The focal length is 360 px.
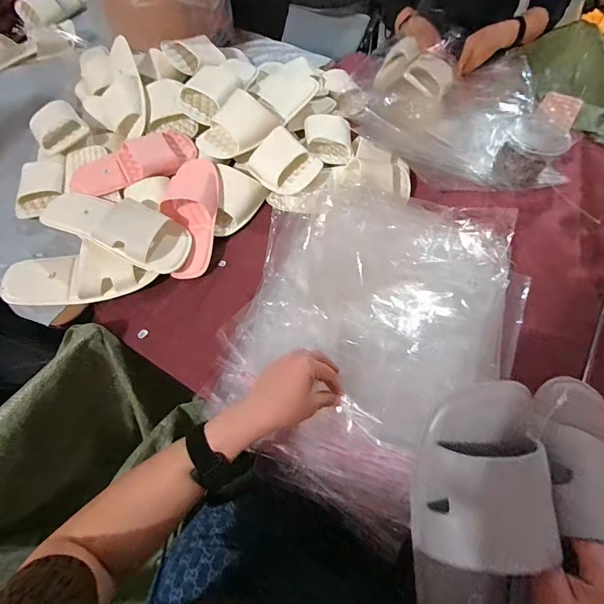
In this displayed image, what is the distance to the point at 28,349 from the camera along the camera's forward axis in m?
0.887

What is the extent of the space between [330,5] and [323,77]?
4.478 feet

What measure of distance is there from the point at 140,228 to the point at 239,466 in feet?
1.345

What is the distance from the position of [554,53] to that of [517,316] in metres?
1.112

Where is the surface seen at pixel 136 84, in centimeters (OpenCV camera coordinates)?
(-36.0, -47.2, 72.1)

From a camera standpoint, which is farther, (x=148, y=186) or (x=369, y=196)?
(x=148, y=186)

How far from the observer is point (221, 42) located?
955mm

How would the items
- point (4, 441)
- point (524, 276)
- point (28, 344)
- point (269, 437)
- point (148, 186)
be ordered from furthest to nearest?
1. point (28, 344)
2. point (148, 186)
3. point (524, 276)
4. point (4, 441)
5. point (269, 437)

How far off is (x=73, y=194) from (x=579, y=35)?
1.493 meters

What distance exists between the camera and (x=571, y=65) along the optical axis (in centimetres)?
112.0

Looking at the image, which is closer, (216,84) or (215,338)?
(215,338)

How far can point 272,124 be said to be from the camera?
68.6 cm

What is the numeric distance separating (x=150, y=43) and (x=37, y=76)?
0.432 meters

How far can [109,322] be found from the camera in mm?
610

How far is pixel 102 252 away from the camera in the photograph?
0.576 meters

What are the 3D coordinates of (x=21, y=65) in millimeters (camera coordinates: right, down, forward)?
(-864, -726, 1001)

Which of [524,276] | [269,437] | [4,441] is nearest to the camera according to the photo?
[269,437]

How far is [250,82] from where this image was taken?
0.825 metres

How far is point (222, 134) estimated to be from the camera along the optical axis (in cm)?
70.8

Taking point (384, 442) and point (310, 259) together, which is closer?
point (384, 442)

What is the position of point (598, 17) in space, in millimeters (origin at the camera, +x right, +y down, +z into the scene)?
(1228, -1183, 1421)

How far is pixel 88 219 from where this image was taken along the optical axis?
23.69 inches

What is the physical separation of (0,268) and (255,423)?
603 millimetres
